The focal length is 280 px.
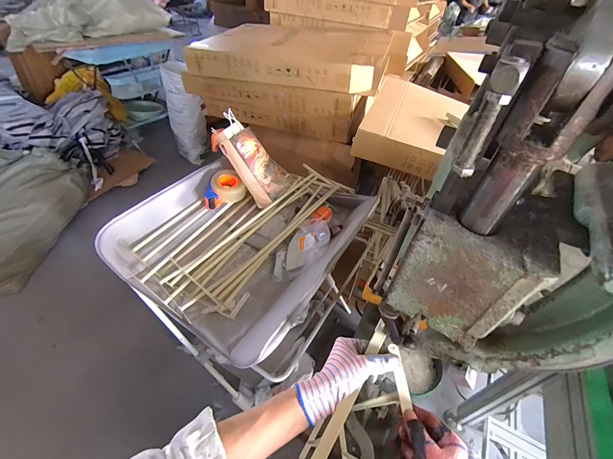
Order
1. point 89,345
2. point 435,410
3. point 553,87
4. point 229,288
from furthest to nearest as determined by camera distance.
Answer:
point 89,345 > point 435,410 > point 229,288 > point 553,87

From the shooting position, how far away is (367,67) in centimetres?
112.8

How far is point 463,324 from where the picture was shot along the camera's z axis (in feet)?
0.894

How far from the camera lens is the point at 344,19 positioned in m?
1.657

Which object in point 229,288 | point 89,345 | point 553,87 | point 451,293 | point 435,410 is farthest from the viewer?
point 89,345

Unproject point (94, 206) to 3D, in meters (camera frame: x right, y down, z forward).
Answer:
(-1.633, -0.174, 2.169)

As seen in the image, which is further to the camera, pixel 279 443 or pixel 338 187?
pixel 338 187

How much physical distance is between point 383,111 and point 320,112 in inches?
11.04

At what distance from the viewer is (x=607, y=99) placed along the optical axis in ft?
0.510

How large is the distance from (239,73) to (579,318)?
4.475 ft

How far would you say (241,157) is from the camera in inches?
38.95

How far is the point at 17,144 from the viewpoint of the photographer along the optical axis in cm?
191.6

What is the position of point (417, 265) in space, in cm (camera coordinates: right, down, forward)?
(10.4, 3.4, 26.3)

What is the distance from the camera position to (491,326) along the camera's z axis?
0.844 ft

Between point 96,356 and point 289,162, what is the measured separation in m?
1.760

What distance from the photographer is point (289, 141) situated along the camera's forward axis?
58.59 inches

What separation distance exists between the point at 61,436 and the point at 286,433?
7.317 feet

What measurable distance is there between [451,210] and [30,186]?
2540mm

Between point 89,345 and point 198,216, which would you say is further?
point 89,345

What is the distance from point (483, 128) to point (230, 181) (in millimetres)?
1003

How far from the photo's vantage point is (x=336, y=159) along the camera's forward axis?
4.476ft

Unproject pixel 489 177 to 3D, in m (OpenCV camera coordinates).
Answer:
(0.142, -0.040, 0.217)

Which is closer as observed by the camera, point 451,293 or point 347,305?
point 451,293
